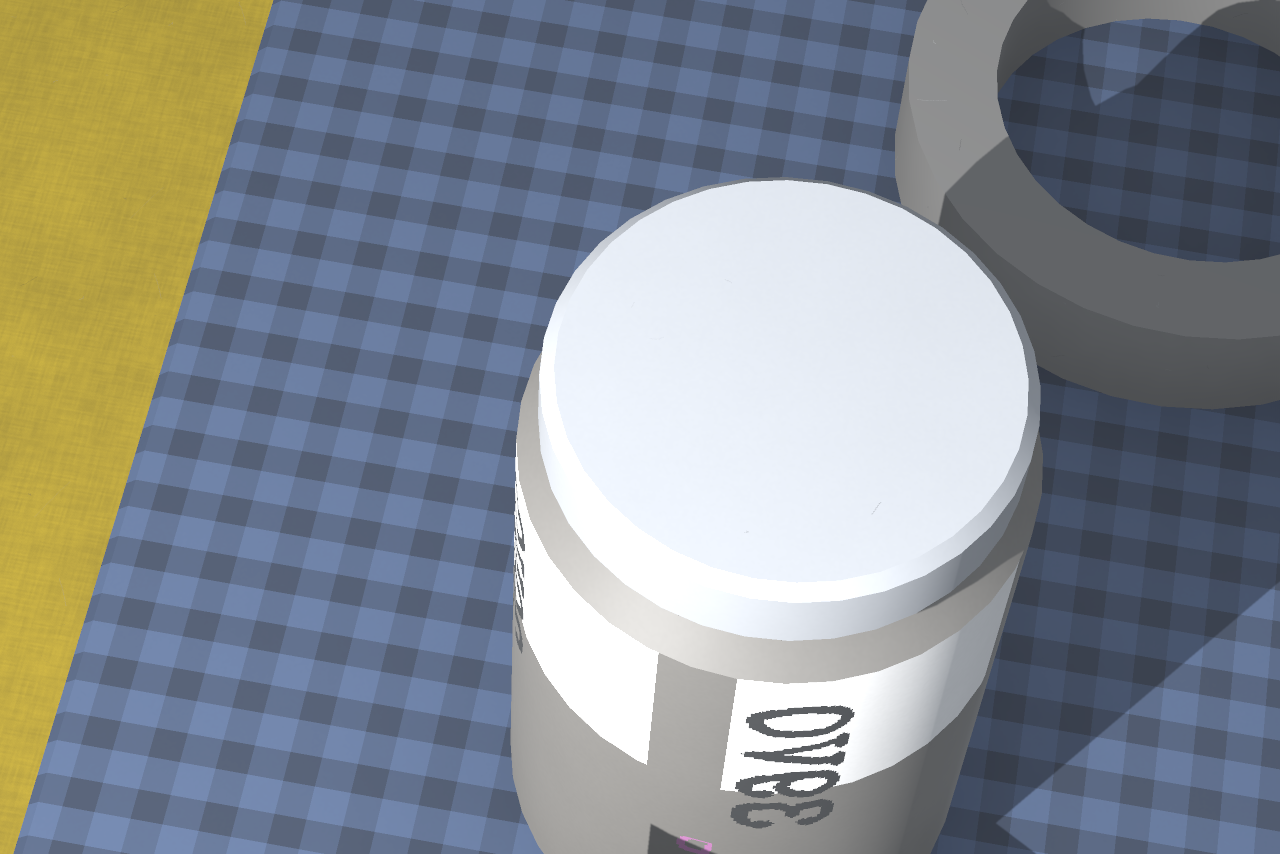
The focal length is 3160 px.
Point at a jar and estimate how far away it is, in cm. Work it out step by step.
Position in the image: (766, 527)
Opposite edges: (515, 512), (1034, 522)
Size in pixels = sqrt((1034 - 515)^2 + (522 - 512)^2) = 519 px
True size ≈ 7.4 cm
Distance = focal length * true size / size in pixels = 3160 * 7.4 / 519 = 45.1 cm
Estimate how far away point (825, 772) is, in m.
0.465
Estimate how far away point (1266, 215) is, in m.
0.615
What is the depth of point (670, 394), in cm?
43.9
